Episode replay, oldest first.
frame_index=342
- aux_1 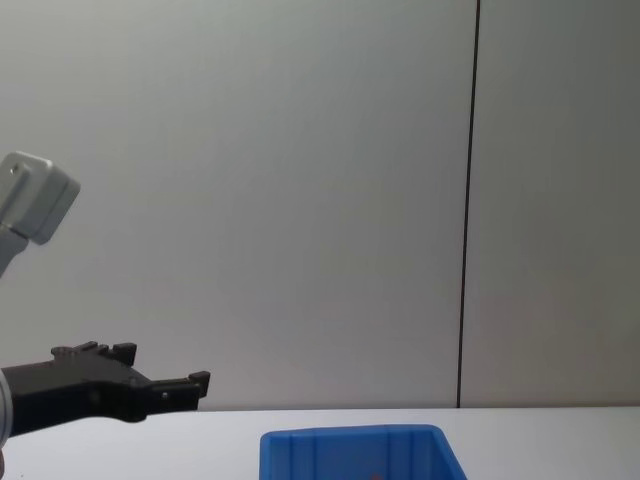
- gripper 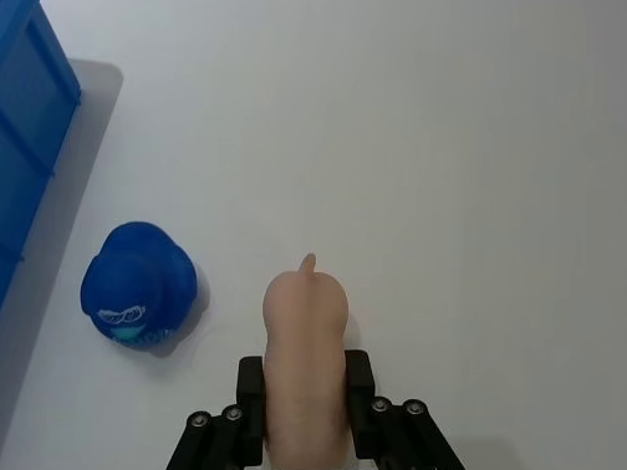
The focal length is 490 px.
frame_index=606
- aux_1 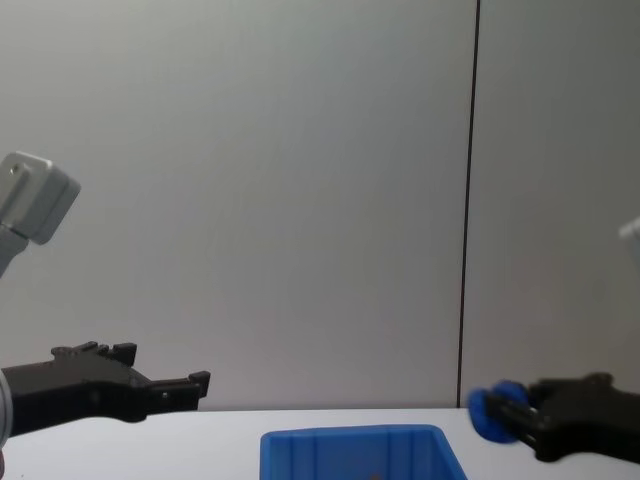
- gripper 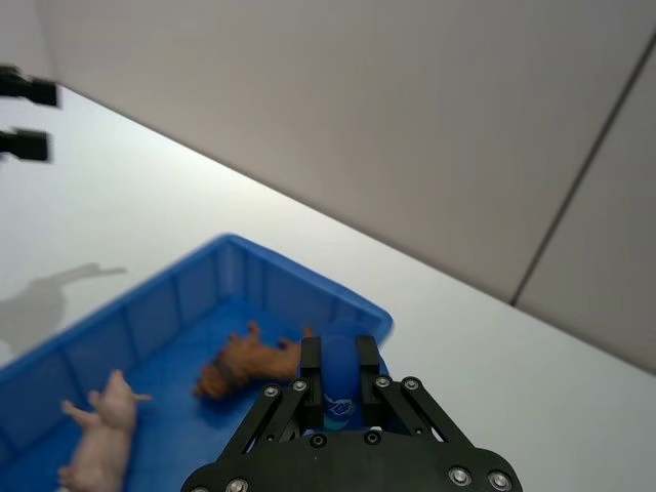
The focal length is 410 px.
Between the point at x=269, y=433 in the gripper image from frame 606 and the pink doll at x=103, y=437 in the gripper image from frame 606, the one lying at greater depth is the pink doll at x=103, y=437 in the gripper image from frame 606.
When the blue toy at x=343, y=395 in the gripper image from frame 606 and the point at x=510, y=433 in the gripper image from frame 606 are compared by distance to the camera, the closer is the blue toy at x=343, y=395 in the gripper image from frame 606.
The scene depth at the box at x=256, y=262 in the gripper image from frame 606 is 0.363 m.
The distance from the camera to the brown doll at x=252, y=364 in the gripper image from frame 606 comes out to 0.311 m.
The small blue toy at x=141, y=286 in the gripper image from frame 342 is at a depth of 0.173 m.
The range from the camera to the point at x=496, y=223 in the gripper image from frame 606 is 0.421 m.
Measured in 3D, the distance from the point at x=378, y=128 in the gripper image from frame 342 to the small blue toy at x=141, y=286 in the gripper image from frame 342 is 0.146 m.
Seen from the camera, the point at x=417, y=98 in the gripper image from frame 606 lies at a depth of 0.415 m.
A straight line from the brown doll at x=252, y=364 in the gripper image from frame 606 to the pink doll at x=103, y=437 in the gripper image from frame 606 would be 0.107 m long.
